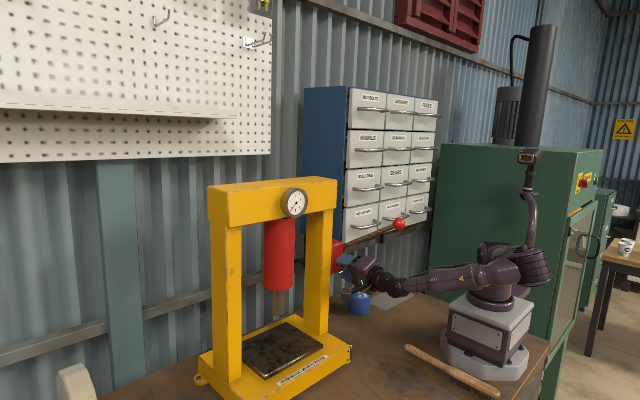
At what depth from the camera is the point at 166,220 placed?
3.303ft

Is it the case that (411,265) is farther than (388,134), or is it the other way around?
(411,265)

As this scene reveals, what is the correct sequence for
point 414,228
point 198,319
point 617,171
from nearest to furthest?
1. point 198,319
2. point 414,228
3. point 617,171

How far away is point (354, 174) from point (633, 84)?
4978 millimetres

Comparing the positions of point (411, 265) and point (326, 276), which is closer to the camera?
point (326, 276)

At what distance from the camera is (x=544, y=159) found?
1503 mm

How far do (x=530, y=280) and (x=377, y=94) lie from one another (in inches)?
27.83

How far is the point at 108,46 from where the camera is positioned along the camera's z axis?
77.9 centimetres

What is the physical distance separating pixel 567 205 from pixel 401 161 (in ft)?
2.37

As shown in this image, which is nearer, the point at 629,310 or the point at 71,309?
the point at 71,309

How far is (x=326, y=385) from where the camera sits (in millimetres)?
956

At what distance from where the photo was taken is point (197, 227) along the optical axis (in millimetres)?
1087

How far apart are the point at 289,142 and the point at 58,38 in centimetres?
70.4

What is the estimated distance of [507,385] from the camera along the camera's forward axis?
3.225 feet

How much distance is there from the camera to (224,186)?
0.82 meters

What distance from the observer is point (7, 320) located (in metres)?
0.82

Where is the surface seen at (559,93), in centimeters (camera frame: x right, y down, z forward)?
(230.4, -102.5, 353.1)

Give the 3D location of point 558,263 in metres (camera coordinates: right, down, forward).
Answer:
(0.982, 0.262, 1.512)

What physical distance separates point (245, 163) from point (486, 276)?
2.557 feet

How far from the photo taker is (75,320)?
2.916 feet

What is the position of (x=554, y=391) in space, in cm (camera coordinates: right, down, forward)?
(131.7, 107.5, 206.1)

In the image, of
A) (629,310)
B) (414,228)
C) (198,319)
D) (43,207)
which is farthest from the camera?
(629,310)

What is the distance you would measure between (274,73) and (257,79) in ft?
0.49
